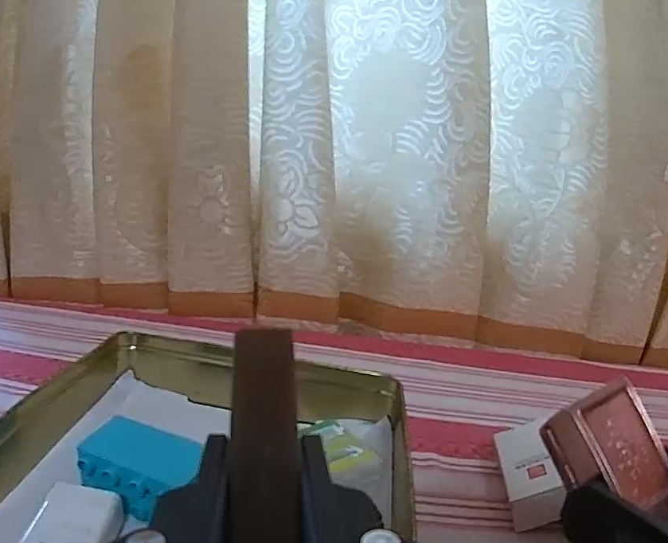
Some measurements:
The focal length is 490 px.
(1) Check if the point at (24, 25) is closer to camera than the point at (604, 404). Answer yes or no.
Solution: No
(2) Please tell me the depth of the point at (398, 343) as seen from the camera. Answer in a sentence.
Solution: The distance between the camera and the point at (398, 343) comes out to 0.518 m.
(3) Is the point at (120, 314) more in the foreground than the point at (390, 452)? Answer yes or no.
Solution: No
(4) What's the distance from my viewpoint to the point at (636, 53)? Answer in a sentence.
Solution: By my estimate, the point at (636, 53) is 0.457 m from the camera.
(5) What distance is the point at (147, 119) from the camera at? Answer in a sentence.
Solution: In this image, the depth of the point at (147, 119) is roughly 0.455 m.
(6) Distance from the point at (120, 314) to the point at (147, 119)? Answer in a sentence.
Solution: The straight-line distance between the point at (147, 119) and the point at (120, 314) is 0.213 m.
